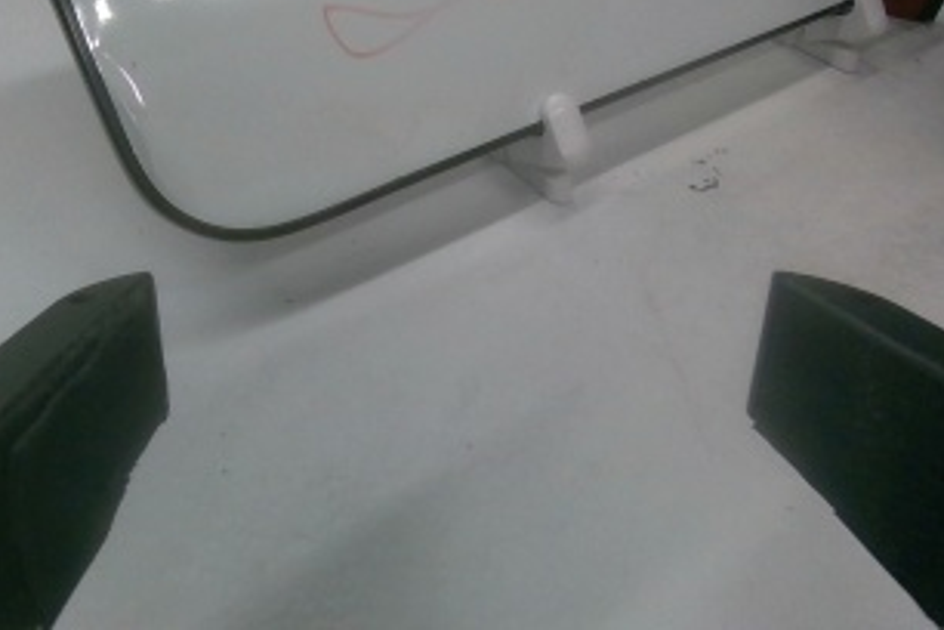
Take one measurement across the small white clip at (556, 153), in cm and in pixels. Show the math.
True size: about 2.6 cm
Opposite edges: (531, 183), (584, 123)
Size in pixels = sqrt((584 - 531)^2 + (183 - 123)^2) = 80 px
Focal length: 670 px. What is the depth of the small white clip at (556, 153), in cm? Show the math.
Distance from the camera = focal length * true size / size in pixels = 670 * 2.6 / 80 = 21.8 cm
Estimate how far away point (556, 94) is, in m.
0.21
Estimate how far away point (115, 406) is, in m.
0.08
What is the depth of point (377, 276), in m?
0.20
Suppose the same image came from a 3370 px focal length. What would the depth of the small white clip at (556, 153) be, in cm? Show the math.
Distance from the camera = focal length * true size / size in pixels = 3370 * 2.6 / 80 = 109.5 cm
